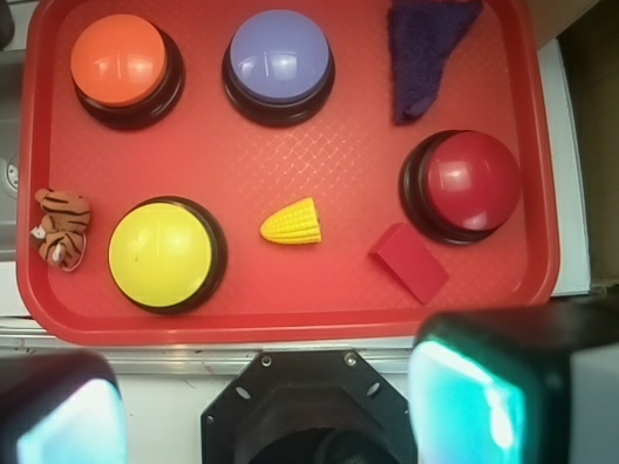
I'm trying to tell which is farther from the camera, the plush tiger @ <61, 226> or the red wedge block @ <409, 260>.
red wedge block
